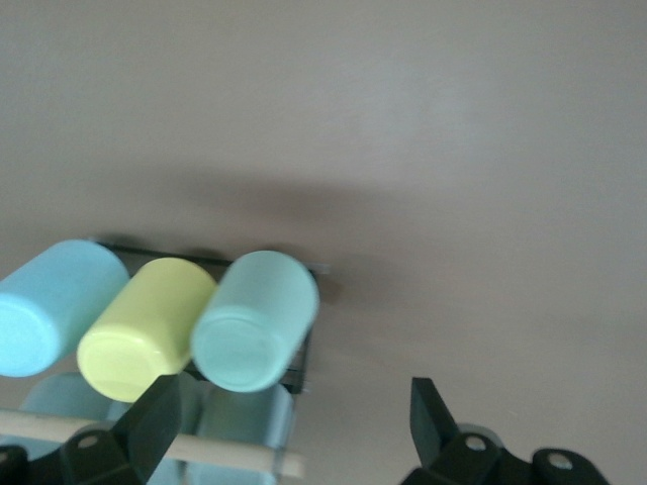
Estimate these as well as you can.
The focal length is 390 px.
Q: If this camera image were flipped horizontally once, which side of the blue cup at <56, 308> would the mint cup at <258, 323> be on: left or right?
A: left
Q: Moving sideways at a steady speed, the blue cup at <56, 308> would exit the picture quickest by heading which way, right or left?
A: left
